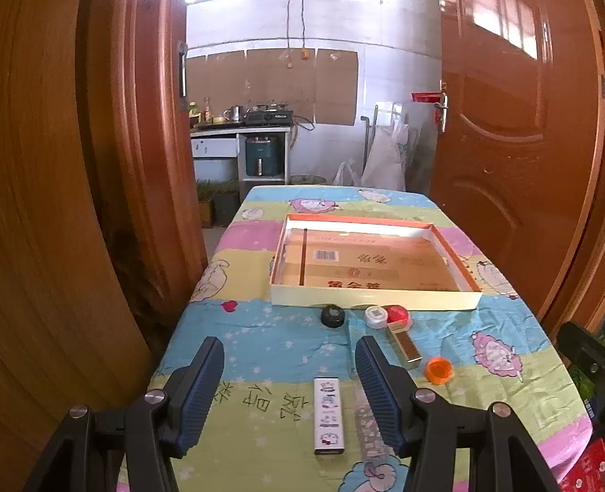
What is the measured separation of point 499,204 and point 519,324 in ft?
1.885

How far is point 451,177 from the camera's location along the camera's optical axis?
1031 mm

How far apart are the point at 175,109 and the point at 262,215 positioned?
1.172ft

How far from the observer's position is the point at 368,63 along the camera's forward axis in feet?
6.127

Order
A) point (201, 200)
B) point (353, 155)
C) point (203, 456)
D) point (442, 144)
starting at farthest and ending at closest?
point (353, 155) > point (201, 200) > point (442, 144) > point (203, 456)

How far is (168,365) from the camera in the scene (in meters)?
0.251

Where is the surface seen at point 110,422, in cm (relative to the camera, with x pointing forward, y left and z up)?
(5.6, 5.8, -5.2)

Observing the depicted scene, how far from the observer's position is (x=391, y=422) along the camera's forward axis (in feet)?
0.219

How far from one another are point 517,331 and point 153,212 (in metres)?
0.518

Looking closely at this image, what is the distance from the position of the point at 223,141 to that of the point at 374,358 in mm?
1856

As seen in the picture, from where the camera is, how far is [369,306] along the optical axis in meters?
0.347

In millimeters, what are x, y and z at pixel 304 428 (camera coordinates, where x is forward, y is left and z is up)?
(206, -3, -161)

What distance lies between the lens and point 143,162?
25.2cm

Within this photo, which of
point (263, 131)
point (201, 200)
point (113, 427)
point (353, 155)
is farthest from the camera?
point (353, 155)

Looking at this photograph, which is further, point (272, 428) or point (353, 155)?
point (353, 155)

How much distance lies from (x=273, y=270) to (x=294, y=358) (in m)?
0.128

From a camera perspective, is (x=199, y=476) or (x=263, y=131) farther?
(x=263, y=131)

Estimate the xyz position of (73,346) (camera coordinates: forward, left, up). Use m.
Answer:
(0.152, 0.183, -0.076)

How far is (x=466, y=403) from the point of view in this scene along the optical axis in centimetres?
21.6

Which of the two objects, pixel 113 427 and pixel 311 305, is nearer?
pixel 113 427

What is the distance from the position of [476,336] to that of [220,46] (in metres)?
2.509

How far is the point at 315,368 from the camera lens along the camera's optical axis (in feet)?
0.878

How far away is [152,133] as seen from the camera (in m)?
0.259
